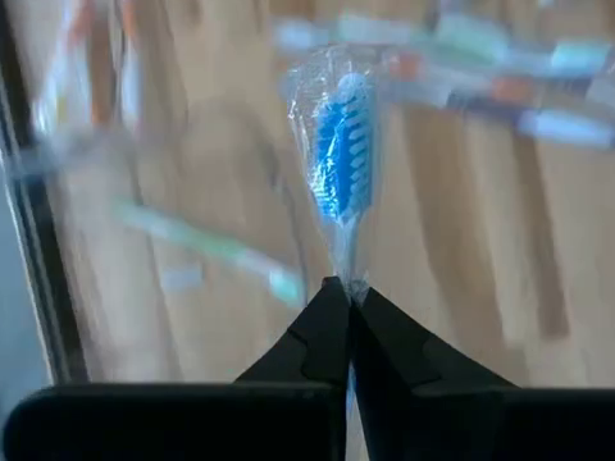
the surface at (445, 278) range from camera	306 mm
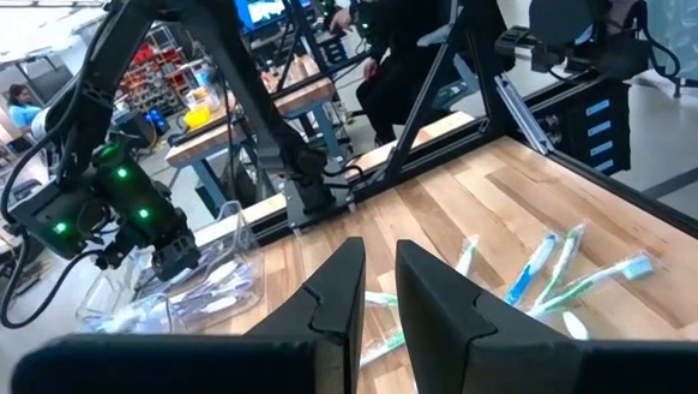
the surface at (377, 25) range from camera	1987 mm
